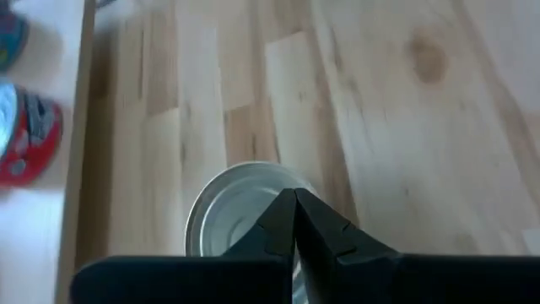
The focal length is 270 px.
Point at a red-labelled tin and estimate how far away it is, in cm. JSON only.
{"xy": [30, 113], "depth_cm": 20.8}
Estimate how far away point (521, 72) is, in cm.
15.5
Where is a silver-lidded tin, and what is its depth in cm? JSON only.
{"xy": [237, 195], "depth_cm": 15.6}
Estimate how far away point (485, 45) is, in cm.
16.5
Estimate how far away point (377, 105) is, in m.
0.181
